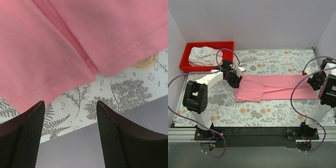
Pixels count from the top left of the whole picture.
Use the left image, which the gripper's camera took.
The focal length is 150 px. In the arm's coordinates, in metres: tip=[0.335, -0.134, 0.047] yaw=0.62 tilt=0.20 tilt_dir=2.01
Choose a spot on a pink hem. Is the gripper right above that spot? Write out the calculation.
Pink hem: pixel (63, 27)
Going straight down, the gripper lands at: (69, 83)
Error right in the image ≈ -0.004 m
Error up in the image ≈ 0.061 m
Image right, in the arm's axes = (cos(yaw), sin(yaw)) = (cos(0.62), sin(0.62)) = (0.814, 0.581)
Image up, in the arm's axes = (-sin(yaw), cos(yaw)) = (-0.581, 0.814)
Move = error right × image right + error up × image up = -0.004 × (0.814, 0.581) + 0.061 × (-0.581, 0.814) = (-0.039, 0.047) m
Target = tip + move = (0.335, -0.134) + (-0.039, 0.047) = (0.296, -0.087) m
Distance to move = √((-0.039)² + 0.047²) = 0.061 m
Lined up (within 0.02 m)? 0.061 ≥ 0.02, so no
